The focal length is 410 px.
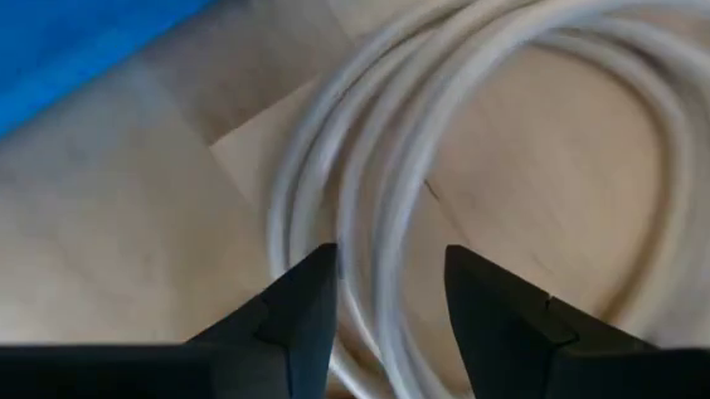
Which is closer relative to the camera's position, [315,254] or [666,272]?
[315,254]

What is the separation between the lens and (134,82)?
105mm

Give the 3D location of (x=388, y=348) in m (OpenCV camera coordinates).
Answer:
(0.009, 0.041, 0.115)

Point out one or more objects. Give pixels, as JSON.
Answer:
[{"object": "white cable coil", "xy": [521, 156]}]

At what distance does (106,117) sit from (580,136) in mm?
133

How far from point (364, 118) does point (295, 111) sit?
0.019m

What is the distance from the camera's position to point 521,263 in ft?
0.416

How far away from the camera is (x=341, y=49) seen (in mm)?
108

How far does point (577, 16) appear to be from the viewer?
10.3 cm

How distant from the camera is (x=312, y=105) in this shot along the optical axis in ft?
0.358

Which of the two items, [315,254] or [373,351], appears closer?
[315,254]

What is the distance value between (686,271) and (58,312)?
195 mm

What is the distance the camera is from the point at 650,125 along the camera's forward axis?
12.1 centimetres

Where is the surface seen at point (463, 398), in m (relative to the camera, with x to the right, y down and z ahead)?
(0.036, 0.065, 0.134)

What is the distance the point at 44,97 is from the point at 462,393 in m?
0.149

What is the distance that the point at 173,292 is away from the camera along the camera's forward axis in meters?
0.118

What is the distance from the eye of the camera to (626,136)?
0.121 meters
